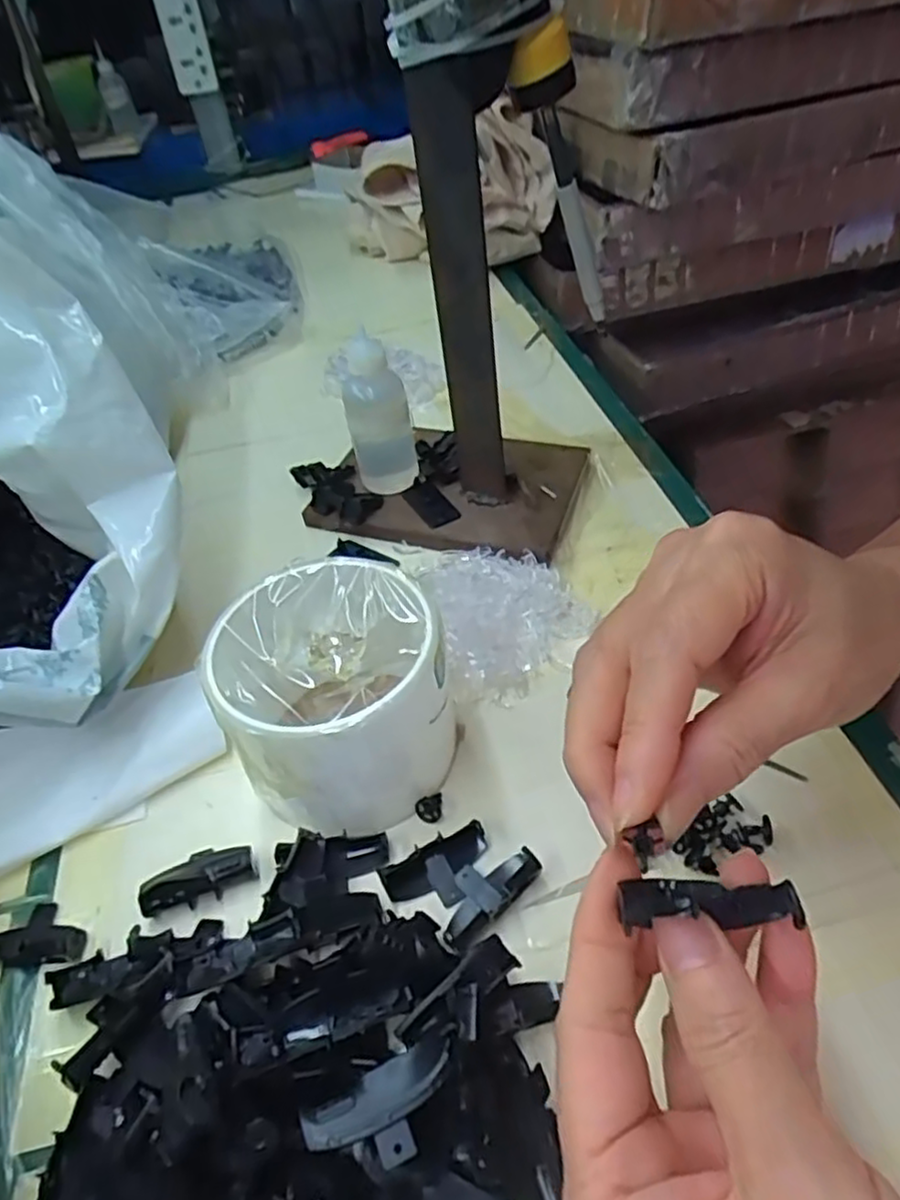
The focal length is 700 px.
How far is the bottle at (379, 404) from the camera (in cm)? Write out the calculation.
Opposite edges: (360, 333), (392, 495)
True span ≈ 9.3 cm
Span in pixels = √((392 - 360)² + (495 - 333)²) = 165 px
Depth = focal length · true span / span in pixels = 700 · 9.3 / 165 = 39.5 cm
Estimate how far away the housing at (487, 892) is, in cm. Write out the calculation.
Opposite edges: (444, 937), (531, 851)
True span ≈ 4.4 cm
Span in pixels = √((531 - 444)² + (937 - 851)²) = 122 px
Depth = focal length · true span / span in pixels = 700 · 4.4 / 122 = 25.2 cm
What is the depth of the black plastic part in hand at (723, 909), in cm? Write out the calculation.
Opposite edges: (617, 905), (801, 903)
True span ≈ 4.4 cm
Span in pixels = √((801 - 617)² + (905 - 903)²) = 184 px
Depth = focal length · true span / span in pixels = 700 · 4.4 / 184 = 16.7 cm
